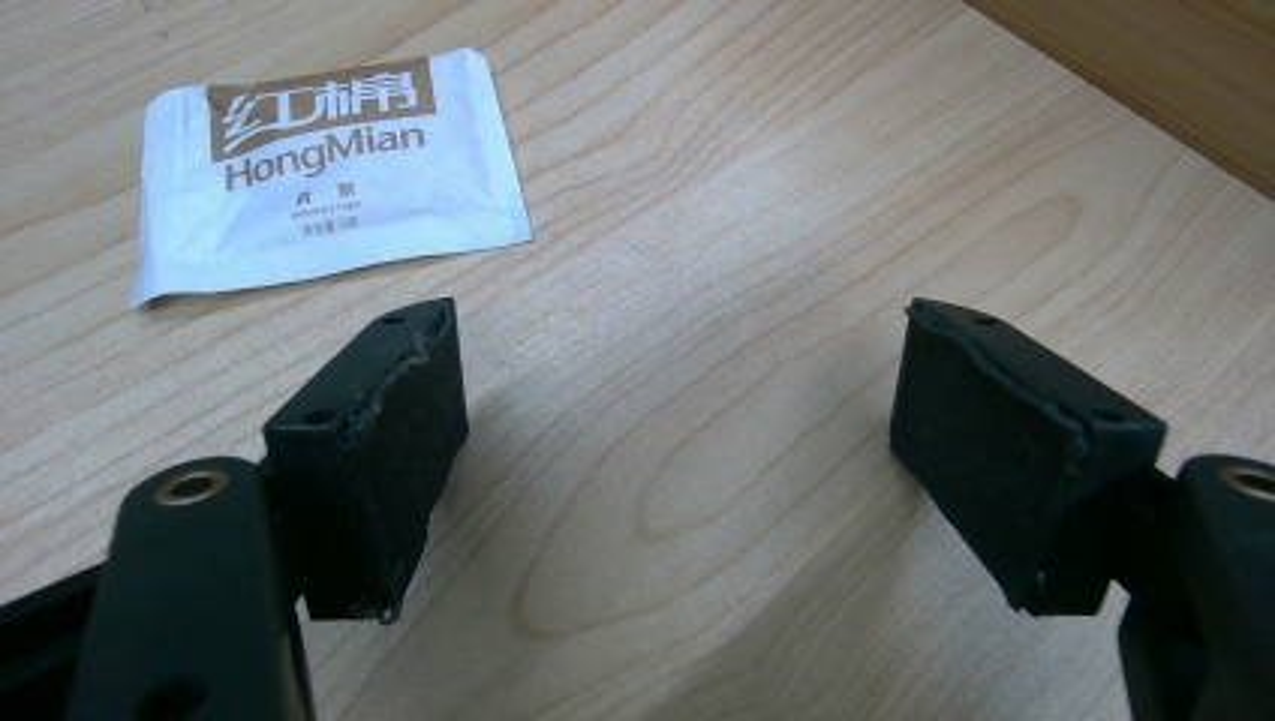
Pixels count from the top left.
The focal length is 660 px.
From end to end, how long is the flat white sachet (m)? Format: JSON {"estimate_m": 0.068}
From where this photo was taken, how far away is the flat white sachet (m)? Format: JSON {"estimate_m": 0.119}
